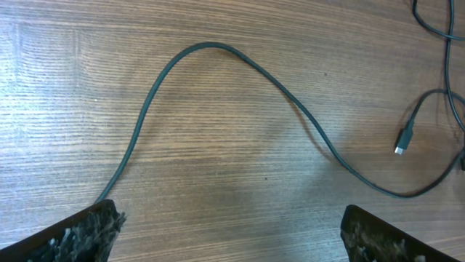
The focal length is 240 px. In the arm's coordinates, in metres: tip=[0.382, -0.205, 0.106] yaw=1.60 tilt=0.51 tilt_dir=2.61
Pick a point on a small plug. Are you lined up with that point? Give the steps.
Small plug: pixel (405, 135)
Where the gripper would land: (193, 166)
Error right in the image ≈ 0.248 m
Error up in the image ≈ 0.027 m
Image right, in the arm's axes = (cos(yaw), sin(yaw)) = (cos(1.60), sin(1.60)) = (-0.029, 1.000)
Image up, in the arm's axes = (-sin(yaw), cos(yaw)) = (-1.000, -0.029)
Move = error right × image right + error up × image up = 0.248 × (-0.029, 1.000) + 0.027 × (-1.000, -0.029) = (-0.034, 0.247) m
Target = tip + move = (0.382, -0.205) + (-0.034, 0.247) = (0.348, 0.042) m
Length of the move = √((-0.034)² + 0.247²) = 0.249 m
Lined up (within 0.02 m)? 0.249 ≥ 0.02, so no
